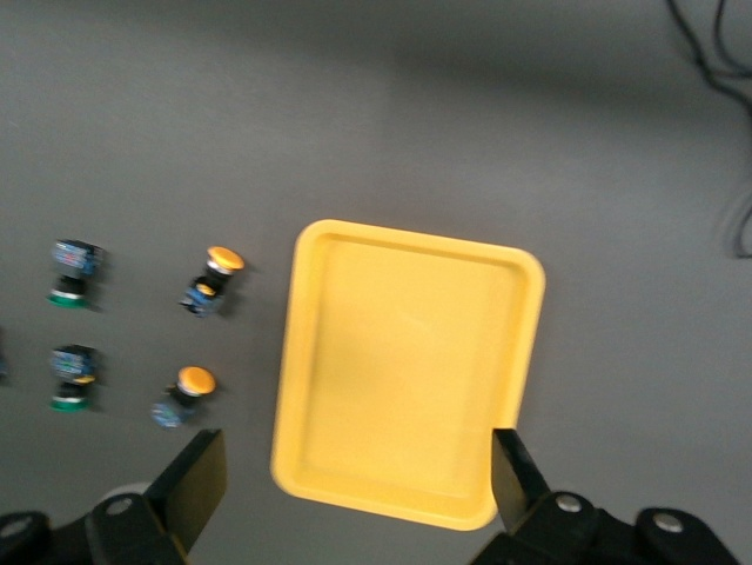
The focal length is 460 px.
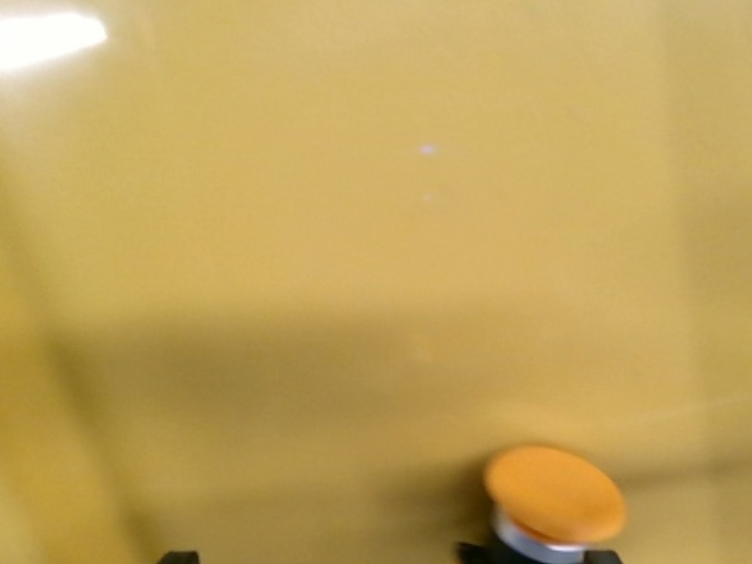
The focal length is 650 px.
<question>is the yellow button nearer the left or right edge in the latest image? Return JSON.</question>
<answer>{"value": "right"}</answer>
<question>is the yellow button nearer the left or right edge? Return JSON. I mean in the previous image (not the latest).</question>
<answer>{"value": "left"}</answer>
